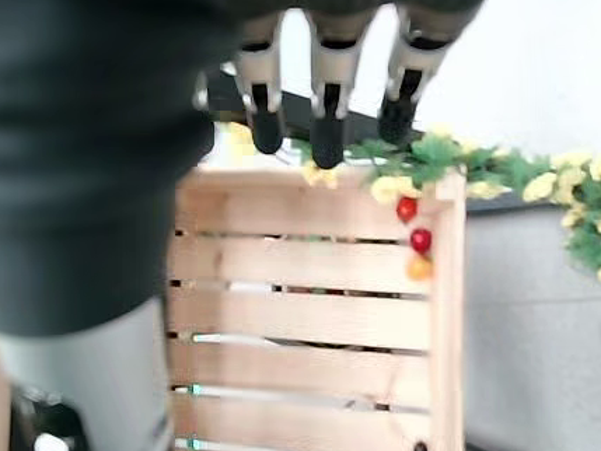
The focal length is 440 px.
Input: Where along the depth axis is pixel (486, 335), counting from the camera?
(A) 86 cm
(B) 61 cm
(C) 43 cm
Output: A
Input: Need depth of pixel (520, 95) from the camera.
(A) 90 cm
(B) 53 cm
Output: A
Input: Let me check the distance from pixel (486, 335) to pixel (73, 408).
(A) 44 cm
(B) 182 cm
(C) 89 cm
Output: C
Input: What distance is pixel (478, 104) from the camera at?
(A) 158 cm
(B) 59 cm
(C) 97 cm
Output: C
